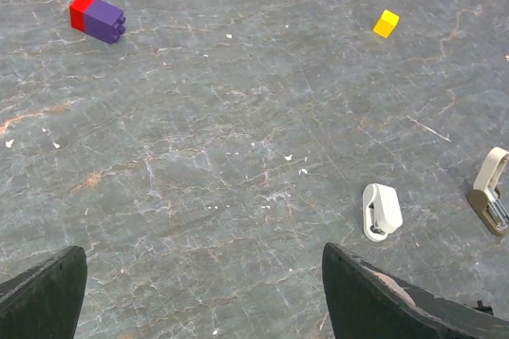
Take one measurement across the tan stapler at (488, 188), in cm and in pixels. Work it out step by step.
Physical span ≈ 9.7 cm
Opposite edges: (487, 155), (490, 231)
Apparent span = √((490 - 487)² + (231 - 155)²) = 76 px
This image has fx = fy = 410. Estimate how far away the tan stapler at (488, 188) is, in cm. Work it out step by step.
Depth = focal length · physical span / apparent span = 410 · 9.7 / 76 = 52.3 cm
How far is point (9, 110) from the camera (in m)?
0.448
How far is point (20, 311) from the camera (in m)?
0.095
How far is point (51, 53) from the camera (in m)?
0.493
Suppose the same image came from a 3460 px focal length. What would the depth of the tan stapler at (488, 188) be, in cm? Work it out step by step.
Depth = focal length · physical span / apparent span = 3460 · 9.7 / 76 = 441.6 cm
